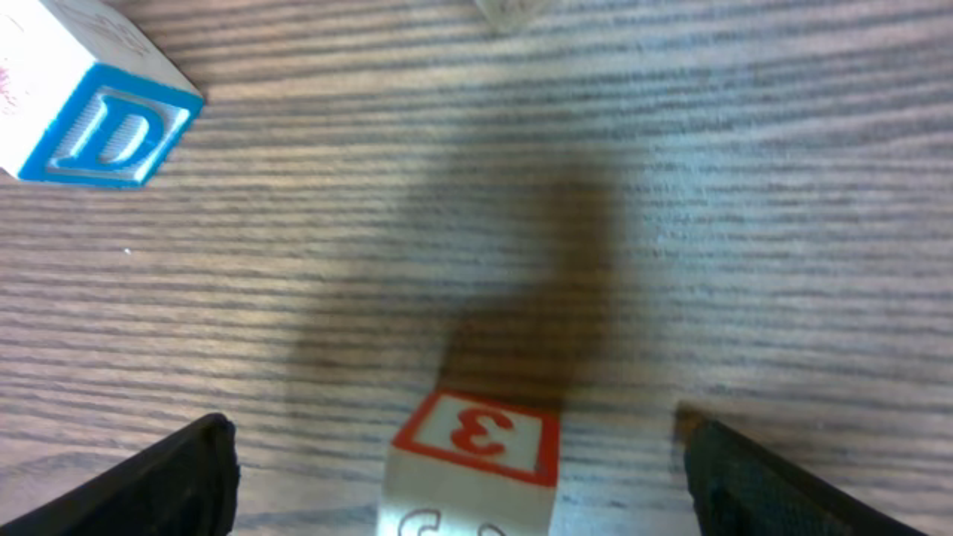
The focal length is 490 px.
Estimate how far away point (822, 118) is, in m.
0.09
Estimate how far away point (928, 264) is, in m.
0.09
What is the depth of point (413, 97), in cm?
10.9
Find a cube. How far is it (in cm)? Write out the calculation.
Location: (471, 477)
Endpoints: (387, 462), (557, 469)
Size in pixels = √((557 − 387)² + (469 − 462)²) = 170 px
Actual size ≈ 3.0 cm
Depth = focal length × actual size ÷ size in pixels = 490 × 3.0 ÷ 170 = 8.6 cm
